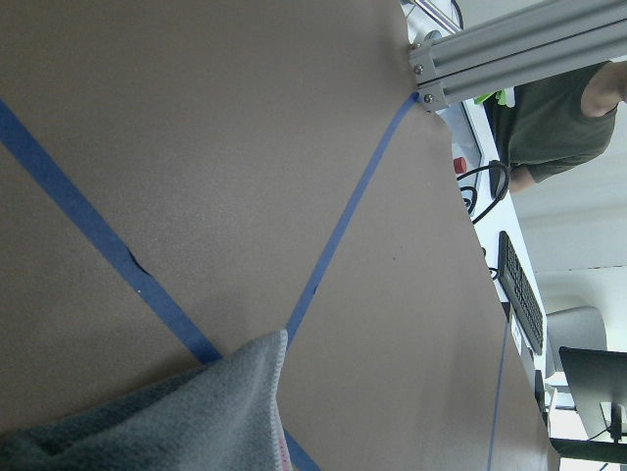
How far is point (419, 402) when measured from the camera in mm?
399

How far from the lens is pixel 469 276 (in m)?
0.56

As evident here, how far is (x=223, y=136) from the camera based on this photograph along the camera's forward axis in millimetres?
241

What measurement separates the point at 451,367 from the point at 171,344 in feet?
1.16

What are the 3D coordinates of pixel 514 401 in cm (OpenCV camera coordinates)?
(29.4, 23.9, 66.2)

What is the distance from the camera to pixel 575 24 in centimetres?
39.1

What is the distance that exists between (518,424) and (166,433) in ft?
2.14

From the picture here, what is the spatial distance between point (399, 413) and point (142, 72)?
0.31 meters

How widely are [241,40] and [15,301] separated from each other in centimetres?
18.3

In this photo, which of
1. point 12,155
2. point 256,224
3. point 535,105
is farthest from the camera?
point 535,105

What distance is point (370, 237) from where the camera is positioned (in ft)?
1.19

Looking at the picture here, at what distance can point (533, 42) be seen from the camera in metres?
0.41

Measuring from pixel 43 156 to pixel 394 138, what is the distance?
1.042ft

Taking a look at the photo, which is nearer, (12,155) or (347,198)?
(12,155)

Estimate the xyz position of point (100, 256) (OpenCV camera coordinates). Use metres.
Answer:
(-0.083, 0.007, 0.177)

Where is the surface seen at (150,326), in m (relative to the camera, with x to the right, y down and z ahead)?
(-0.069, 0.037, 0.191)

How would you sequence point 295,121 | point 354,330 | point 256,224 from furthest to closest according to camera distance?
point 354,330 → point 295,121 → point 256,224

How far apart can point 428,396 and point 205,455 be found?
294 mm

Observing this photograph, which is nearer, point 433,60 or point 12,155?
point 12,155

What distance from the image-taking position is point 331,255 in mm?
312

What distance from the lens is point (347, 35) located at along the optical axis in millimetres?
370

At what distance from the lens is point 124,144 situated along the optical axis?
7.54 inches

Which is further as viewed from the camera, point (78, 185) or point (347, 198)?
point (347, 198)
